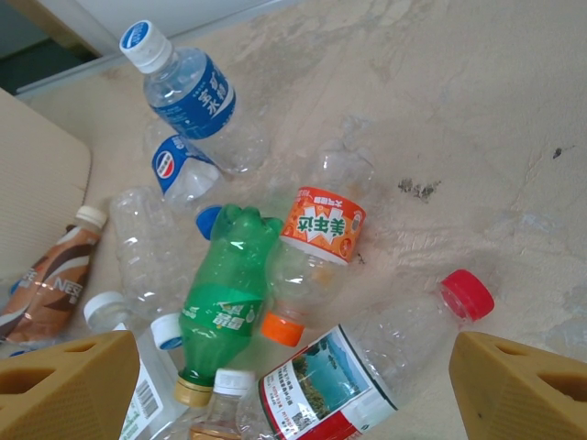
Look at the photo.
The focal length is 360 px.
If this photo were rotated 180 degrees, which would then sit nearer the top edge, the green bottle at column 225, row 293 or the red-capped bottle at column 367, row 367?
the red-capped bottle
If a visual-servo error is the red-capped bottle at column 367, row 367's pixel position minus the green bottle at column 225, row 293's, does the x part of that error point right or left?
right
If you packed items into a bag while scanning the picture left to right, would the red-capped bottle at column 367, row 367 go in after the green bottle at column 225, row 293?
yes
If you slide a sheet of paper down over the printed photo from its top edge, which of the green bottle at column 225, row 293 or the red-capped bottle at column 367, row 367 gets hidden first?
the green bottle
